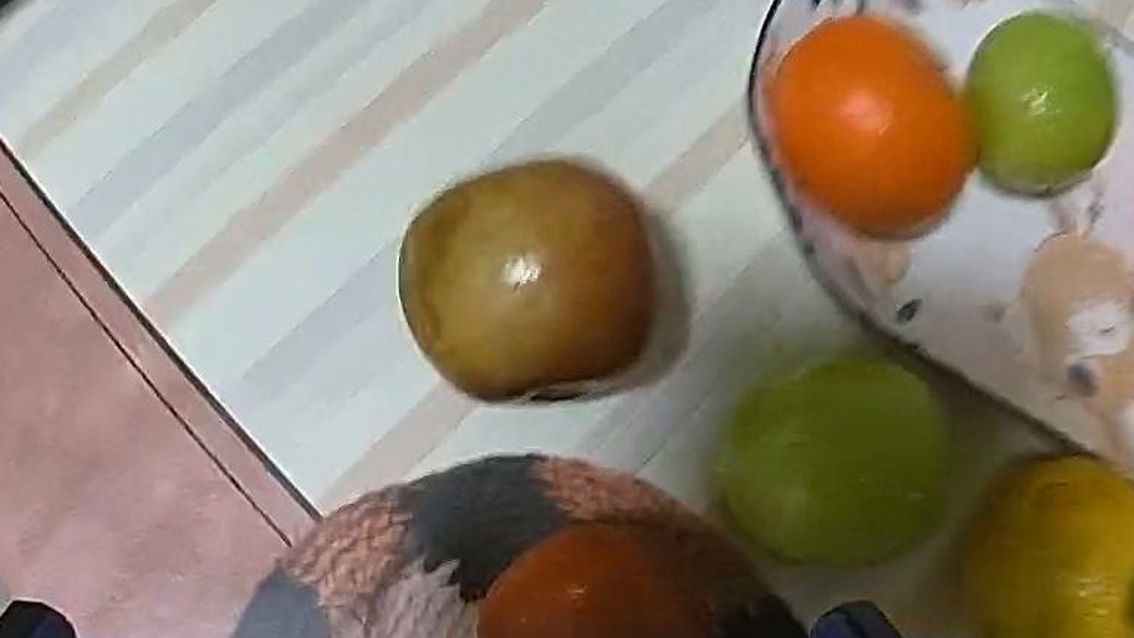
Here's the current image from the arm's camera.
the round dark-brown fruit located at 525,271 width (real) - 0.06 m
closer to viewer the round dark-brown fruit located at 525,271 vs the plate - The round dark-brown fruit
